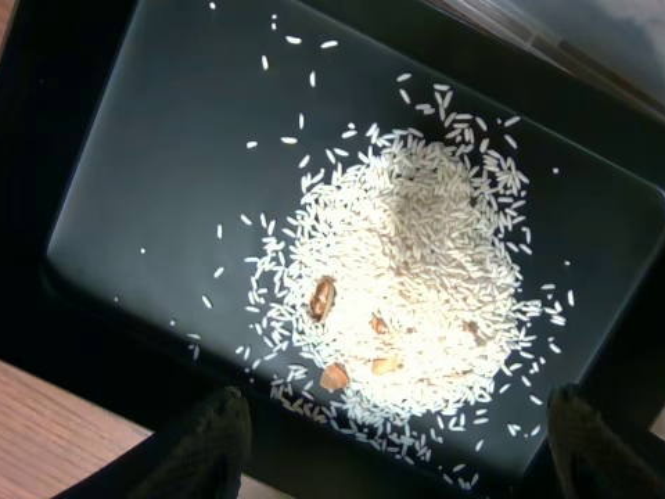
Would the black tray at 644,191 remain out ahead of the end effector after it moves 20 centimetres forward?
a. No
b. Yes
a
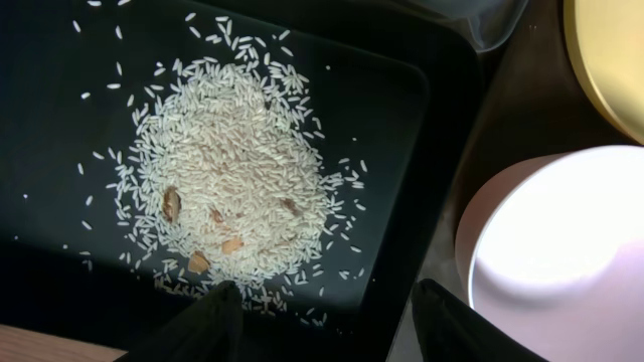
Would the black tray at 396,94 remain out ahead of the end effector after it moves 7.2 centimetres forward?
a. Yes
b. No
a
